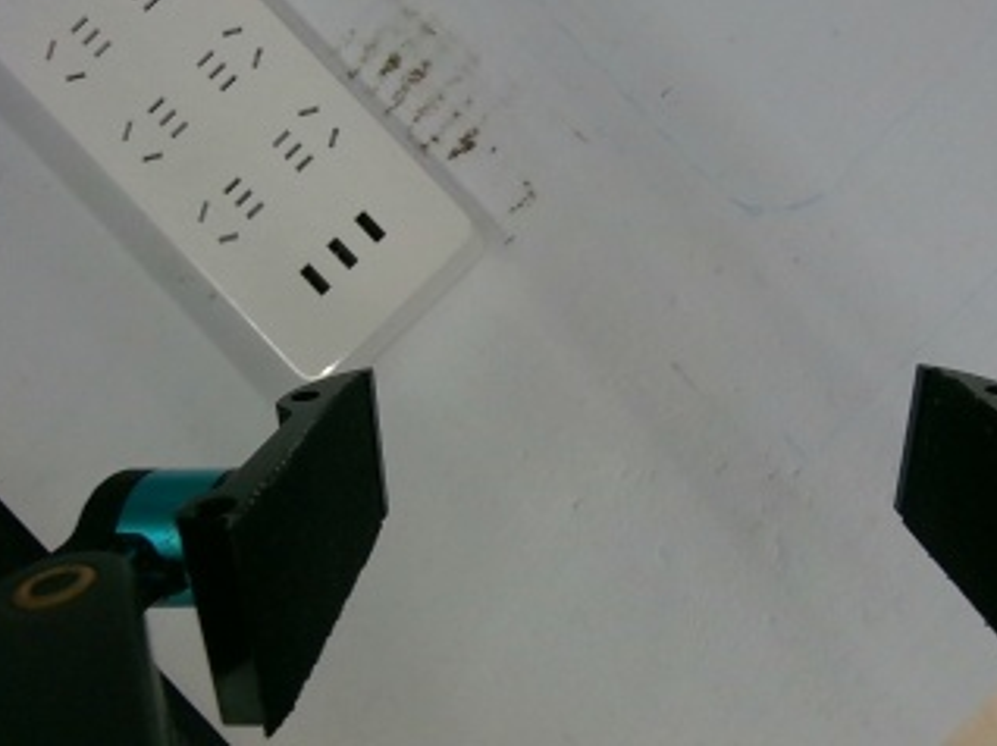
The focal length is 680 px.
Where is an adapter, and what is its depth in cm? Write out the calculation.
Pixel: (258, 167)
Edge pixels: (129, 199), (303, 42)
Span in the image = sqrt((303 - 129)^2 + (199 - 42)^2) = 234 px
Actual span: about 8.7 cm
Depth = focal length * actual span / span in the image = 680 * 8.7 / 234 = 25.3 cm
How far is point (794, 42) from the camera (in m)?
0.277
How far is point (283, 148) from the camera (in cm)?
24.8
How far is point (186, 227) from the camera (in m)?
0.248
